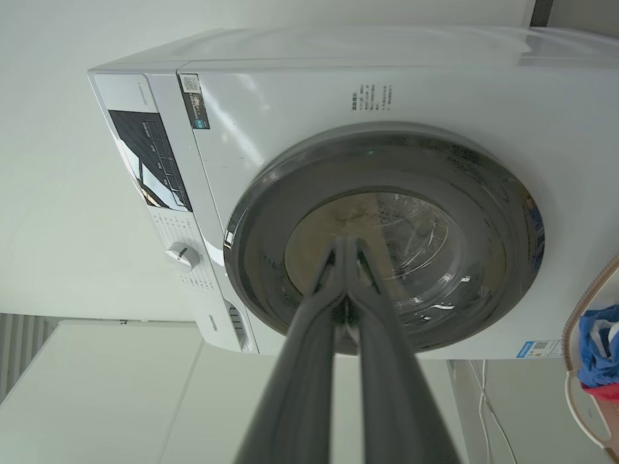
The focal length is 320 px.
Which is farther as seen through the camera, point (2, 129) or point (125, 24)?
point (2, 129)

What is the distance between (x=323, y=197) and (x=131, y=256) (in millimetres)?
1201

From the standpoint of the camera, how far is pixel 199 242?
54.8 cm

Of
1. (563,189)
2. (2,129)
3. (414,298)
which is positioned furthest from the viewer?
(2,129)

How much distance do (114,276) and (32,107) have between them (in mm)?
715

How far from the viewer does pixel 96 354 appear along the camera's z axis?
160.3 cm

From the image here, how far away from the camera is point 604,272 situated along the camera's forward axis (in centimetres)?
41.0

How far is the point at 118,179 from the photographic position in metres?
1.122

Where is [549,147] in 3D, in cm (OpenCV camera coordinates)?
(30.3, -10.8, 37.2)

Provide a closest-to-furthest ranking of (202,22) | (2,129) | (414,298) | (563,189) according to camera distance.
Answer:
(563,189), (414,298), (202,22), (2,129)

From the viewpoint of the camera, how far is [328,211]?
479 millimetres

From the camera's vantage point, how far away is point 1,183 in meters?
1.195

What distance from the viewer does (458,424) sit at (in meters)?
1.195

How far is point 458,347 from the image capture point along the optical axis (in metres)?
0.659

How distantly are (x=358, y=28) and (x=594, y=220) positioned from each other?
0.611 metres

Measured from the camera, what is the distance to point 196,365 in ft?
4.845

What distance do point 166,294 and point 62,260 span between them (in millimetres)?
426

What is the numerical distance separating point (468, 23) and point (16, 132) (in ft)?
4.538

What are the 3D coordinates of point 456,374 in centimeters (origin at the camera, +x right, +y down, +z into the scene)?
(63.4, 62.2, 132.7)

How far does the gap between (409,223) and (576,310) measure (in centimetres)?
30.4

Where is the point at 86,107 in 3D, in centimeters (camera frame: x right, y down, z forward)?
(-65.8, -36.8, 99.0)

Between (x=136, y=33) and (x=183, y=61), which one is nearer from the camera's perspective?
(x=183, y=61)

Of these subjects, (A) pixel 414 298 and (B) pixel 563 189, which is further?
(A) pixel 414 298
